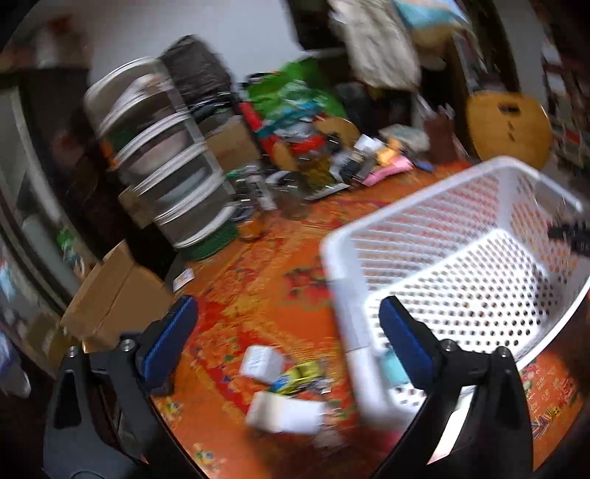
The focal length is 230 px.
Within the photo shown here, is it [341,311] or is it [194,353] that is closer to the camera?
[341,311]

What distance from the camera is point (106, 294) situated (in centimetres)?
32.3

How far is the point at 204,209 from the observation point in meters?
0.575

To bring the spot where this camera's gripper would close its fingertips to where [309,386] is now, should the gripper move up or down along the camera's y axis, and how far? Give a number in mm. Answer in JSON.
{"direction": "down", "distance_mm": 148}

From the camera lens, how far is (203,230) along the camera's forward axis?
1.926 ft

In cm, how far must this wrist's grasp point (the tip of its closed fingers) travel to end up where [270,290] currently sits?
28.6

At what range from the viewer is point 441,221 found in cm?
24.4

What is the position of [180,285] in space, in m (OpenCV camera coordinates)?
(-0.290, 0.144, 0.549)

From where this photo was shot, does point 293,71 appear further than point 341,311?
Yes

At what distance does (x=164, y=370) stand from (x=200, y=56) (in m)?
1.131

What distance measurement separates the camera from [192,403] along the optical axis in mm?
260

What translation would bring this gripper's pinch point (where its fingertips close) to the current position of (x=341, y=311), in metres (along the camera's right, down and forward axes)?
(0.042, 0.028, 0.036)

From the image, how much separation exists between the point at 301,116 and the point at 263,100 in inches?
8.44

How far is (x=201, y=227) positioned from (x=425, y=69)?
1.110 m

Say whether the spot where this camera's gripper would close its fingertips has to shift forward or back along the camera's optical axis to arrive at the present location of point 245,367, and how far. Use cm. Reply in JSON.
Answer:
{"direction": "forward", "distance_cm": 10.7}

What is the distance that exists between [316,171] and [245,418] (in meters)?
0.551

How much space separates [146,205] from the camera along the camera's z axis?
21.11 inches

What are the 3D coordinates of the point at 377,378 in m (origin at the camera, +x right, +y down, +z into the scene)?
(0.055, 0.091, 0.112)

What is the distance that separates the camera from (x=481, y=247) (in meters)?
0.246

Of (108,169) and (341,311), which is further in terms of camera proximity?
(108,169)

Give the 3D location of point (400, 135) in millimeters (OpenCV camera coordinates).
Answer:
(366, -313, 628)

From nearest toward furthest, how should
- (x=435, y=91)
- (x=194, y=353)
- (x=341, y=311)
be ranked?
(x=341, y=311) → (x=194, y=353) → (x=435, y=91)

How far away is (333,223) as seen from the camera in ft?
1.586

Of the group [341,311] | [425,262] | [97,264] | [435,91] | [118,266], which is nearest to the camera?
[341,311]

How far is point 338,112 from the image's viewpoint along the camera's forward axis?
0.967 m

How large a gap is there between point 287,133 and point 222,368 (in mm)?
572

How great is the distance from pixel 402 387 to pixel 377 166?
50.4 centimetres
